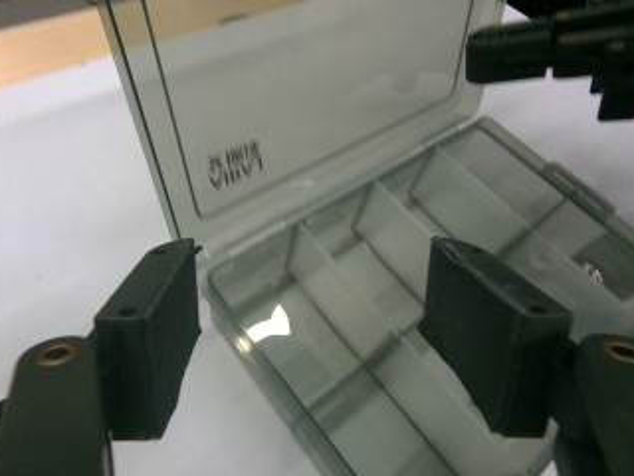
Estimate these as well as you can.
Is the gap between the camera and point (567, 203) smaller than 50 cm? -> Yes
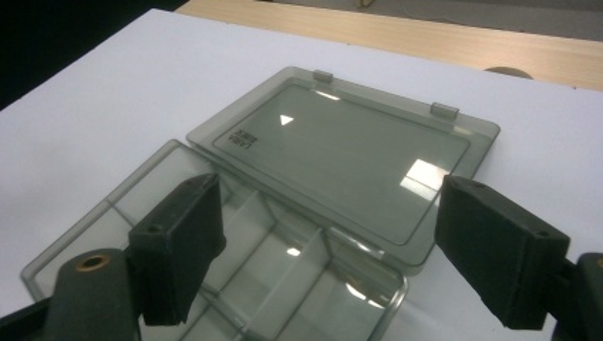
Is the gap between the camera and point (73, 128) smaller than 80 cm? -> Yes
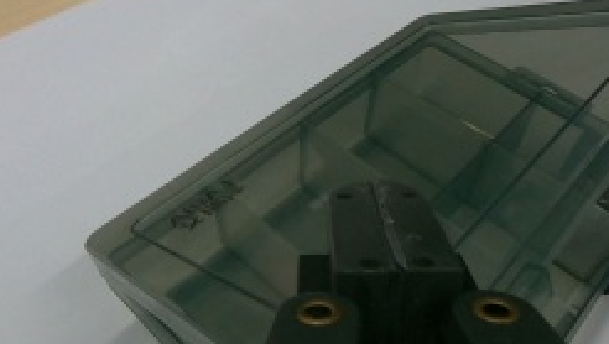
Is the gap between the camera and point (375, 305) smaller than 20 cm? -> Yes
